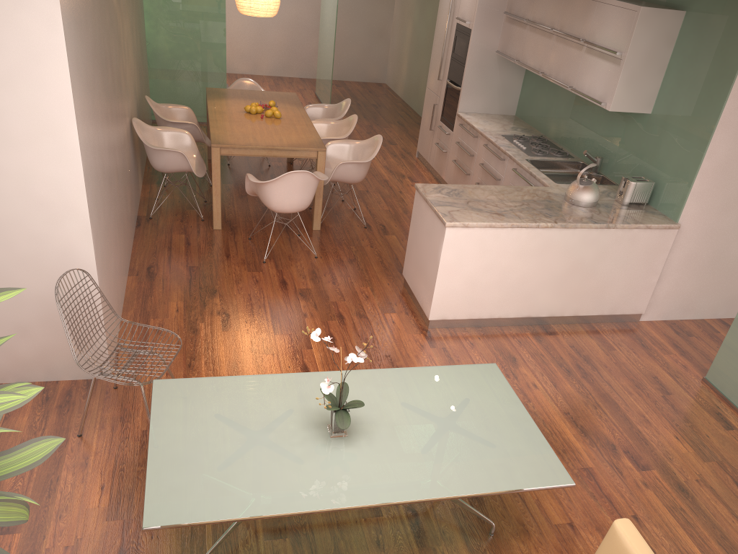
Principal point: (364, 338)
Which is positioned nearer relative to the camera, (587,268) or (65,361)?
(65,361)

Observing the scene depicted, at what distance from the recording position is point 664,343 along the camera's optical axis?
5.15 meters

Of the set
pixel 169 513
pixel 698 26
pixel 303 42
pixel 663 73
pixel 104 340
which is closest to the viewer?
pixel 169 513

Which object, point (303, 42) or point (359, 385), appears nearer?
point (359, 385)

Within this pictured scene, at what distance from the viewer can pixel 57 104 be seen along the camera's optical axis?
3.10m

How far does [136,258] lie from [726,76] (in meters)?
4.68

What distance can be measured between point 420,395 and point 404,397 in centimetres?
9

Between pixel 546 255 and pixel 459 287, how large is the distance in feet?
2.30

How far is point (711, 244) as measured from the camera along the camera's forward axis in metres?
5.12

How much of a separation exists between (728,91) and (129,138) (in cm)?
475

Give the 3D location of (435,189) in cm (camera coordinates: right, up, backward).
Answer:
(56, 116, -496)

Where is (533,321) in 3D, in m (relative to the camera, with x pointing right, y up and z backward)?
(1.37, 0.14, -5.14)

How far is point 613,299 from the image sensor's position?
517 cm

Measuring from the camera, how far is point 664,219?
16.2ft

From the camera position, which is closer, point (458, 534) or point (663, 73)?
point (458, 534)

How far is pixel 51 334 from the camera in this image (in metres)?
3.77

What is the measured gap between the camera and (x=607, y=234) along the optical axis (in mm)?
4793

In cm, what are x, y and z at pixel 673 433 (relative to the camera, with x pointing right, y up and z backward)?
(203, -62, -418)

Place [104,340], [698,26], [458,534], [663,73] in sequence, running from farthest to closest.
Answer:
1. [663,73]
2. [698,26]
3. [104,340]
4. [458,534]

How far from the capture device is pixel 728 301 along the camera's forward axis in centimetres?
552

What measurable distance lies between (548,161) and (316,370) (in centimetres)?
322

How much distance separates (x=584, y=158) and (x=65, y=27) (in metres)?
4.67

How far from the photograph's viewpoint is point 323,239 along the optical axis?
609cm
